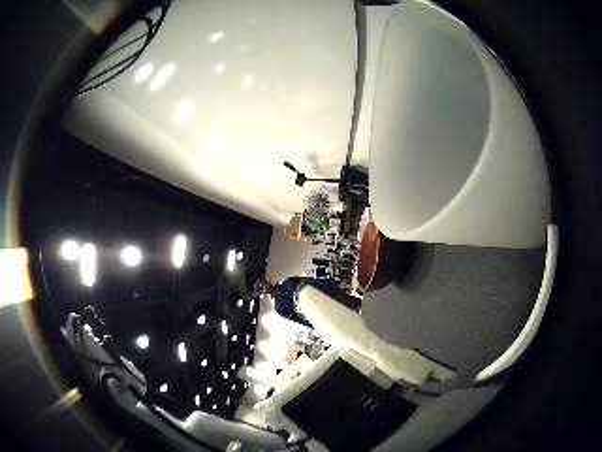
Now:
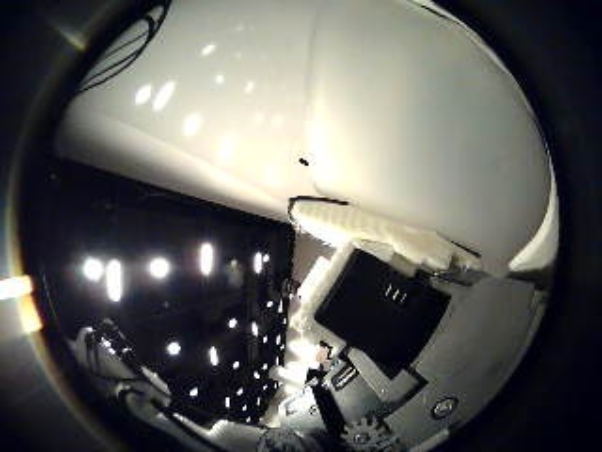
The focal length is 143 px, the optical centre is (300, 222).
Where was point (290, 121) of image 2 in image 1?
[283, 124]
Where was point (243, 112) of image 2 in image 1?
[238, 107]
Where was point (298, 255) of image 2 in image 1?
[272, 254]
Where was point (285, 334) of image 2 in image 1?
[254, 334]
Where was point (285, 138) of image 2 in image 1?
[274, 139]
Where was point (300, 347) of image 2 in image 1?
[269, 348]
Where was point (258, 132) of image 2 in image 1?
[249, 130]
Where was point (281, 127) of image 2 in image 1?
[272, 128]
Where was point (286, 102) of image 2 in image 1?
[282, 105]
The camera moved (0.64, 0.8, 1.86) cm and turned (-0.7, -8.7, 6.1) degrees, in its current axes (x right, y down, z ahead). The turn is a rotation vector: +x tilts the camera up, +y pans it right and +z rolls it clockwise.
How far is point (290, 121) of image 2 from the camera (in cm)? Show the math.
Match in image 1: (283, 124)
Lens distortion: too large to triangulate
Estimated depth ≈ 67.8 cm
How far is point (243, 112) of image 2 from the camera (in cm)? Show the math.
Match in image 1: (238, 107)
Lens distortion: too large to triangulate
Estimated depth ≈ 60.5 cm
